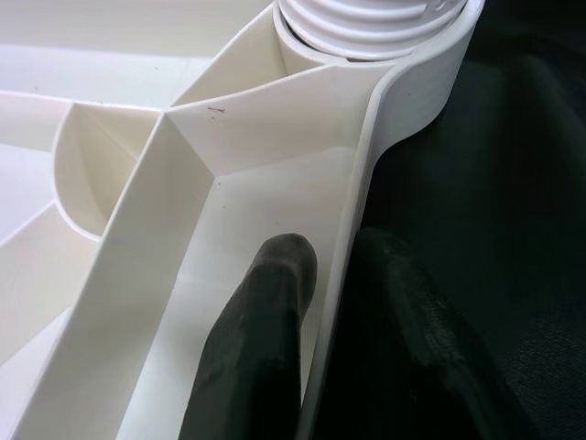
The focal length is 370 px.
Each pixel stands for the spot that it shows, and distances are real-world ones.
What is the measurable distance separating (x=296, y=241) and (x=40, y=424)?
75 mm

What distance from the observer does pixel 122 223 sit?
0.361 ft

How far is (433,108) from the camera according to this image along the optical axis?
0.121 m

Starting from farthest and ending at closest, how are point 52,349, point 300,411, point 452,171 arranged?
point 452,171 > point 52,349 > point 300,411

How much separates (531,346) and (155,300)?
0.113 m

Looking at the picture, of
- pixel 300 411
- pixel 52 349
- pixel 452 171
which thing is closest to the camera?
pixel 300 411

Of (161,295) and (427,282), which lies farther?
(161,295)

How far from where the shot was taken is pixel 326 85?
109 mm

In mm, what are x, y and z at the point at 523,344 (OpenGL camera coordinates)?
(59, -32, -95)

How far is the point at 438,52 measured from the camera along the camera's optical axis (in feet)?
0.326

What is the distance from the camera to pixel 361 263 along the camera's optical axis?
0.266ft

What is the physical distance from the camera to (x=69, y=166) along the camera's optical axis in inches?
5.40

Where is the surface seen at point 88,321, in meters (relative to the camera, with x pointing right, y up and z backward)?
(-0.056, -0.028, -0.100)

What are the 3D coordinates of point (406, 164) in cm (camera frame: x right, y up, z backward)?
(4.1, 2.0, -13.7)

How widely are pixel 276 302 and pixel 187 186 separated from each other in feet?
0.281

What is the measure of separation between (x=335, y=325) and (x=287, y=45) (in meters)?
0.086

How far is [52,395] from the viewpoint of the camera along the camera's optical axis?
0.092 m

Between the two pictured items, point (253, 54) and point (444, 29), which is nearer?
point (444, 29)

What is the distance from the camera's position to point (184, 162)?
135 millimetres

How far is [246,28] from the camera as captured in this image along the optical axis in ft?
0.448

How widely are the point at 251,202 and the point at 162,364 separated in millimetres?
64

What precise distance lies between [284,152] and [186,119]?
0.037 m
